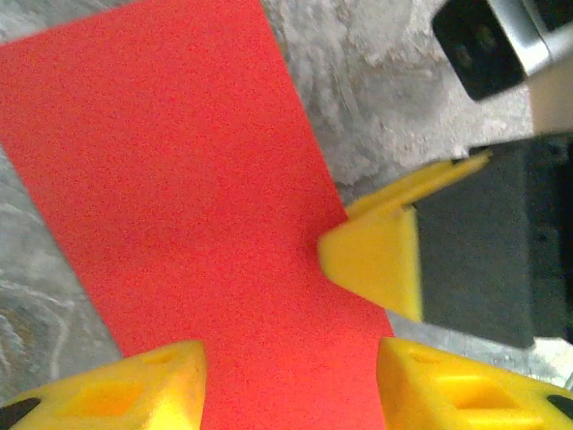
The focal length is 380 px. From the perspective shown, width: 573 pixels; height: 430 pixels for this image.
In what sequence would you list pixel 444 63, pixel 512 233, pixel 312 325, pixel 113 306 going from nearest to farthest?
1. pixel 512 233
2. pixel 113 306
3. pixel 312 325
4. pixel 444 63

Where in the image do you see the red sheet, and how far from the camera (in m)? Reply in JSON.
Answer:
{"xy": [164, 178], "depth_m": 0.137}

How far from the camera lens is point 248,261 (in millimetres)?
149

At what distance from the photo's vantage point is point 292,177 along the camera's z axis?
0.148 meters

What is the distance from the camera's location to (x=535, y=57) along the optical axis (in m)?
0.125

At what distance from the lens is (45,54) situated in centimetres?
12.2

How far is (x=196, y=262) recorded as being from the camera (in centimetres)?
14.3

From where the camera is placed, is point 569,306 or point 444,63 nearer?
point 569,306

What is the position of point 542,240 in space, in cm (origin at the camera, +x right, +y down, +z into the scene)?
(7.8, 0.8, 11.5)

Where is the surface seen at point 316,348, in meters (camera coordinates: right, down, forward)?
(0.012, 0.057, 0.161)

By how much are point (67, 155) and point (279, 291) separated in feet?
0.300

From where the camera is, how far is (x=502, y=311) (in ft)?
0.367

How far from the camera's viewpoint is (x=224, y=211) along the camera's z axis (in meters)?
0.144

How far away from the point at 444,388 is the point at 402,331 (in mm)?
163

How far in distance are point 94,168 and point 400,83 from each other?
172mm

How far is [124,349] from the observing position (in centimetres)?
13.8

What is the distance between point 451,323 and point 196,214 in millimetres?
94

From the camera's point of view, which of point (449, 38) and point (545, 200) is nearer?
point (545, 200)
